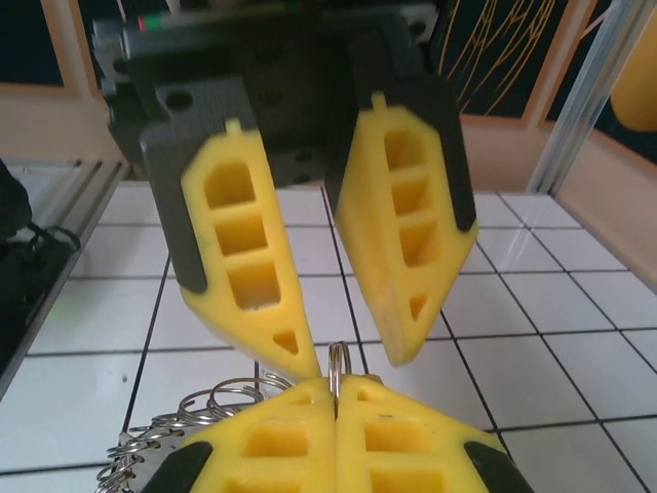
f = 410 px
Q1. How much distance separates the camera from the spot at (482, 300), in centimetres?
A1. 46.9 centimetres

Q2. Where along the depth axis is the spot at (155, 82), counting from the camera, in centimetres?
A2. 9.9 centimetres

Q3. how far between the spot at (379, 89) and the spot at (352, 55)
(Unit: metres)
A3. 0.011 metres

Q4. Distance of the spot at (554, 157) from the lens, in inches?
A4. 28.0 inches

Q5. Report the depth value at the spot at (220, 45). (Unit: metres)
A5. 0.097 metres

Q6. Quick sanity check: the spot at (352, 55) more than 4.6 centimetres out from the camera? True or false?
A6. True

